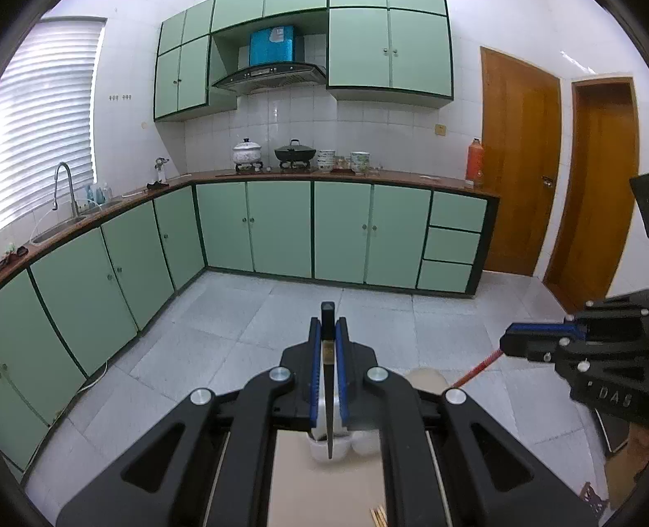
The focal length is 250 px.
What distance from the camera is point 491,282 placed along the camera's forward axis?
188.2cm

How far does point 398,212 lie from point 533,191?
1461mm

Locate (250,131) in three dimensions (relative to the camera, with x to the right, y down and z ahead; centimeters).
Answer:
(-65.8, -117.3, 196.7)

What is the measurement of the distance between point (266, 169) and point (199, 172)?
3.066 ft

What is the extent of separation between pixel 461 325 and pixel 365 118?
5.492 ft

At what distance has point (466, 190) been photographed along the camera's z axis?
1.334 metres

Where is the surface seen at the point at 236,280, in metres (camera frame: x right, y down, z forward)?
(-0.690, 0.134, 1.908)

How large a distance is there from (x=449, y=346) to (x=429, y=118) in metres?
1.658

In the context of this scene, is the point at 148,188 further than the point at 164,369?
Yes

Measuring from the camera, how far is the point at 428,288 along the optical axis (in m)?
1.683

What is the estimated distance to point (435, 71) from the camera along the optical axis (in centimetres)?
111.1

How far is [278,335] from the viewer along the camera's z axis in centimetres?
138.3

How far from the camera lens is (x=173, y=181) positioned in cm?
172.5

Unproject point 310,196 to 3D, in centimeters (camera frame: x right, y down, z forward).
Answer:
(-8.7, -42.2, 156.9)

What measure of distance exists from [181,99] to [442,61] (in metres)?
1.930

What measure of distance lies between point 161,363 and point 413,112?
7.900ft

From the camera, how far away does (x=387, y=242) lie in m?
1.602

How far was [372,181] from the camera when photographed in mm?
1440

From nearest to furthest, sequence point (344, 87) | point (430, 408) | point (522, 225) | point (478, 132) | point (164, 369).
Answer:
point (430, 408) → point (164, 369) → point (344, 87) → point (478, 132) → point (522, 225)

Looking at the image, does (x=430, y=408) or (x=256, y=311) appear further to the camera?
(x=256, y=311)

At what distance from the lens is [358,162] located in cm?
149.9

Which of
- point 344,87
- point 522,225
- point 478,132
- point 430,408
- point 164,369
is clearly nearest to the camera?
point 430,408

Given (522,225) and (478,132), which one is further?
(522,225)
